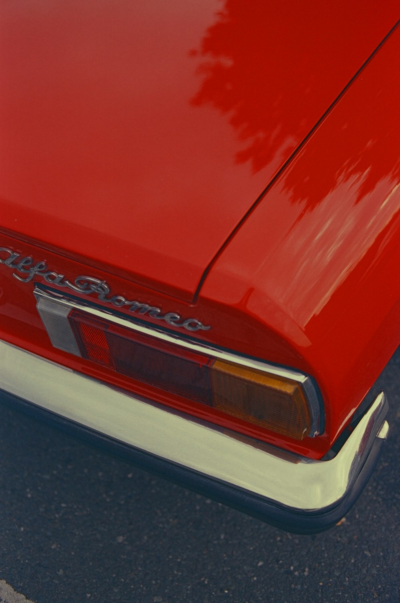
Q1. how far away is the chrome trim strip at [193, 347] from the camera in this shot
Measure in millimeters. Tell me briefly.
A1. About 922 mm.

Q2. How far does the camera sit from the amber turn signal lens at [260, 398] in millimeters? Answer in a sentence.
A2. I'd estimate 924 mm.

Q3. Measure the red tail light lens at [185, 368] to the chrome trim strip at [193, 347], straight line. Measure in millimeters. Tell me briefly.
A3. Just about 40 mm.

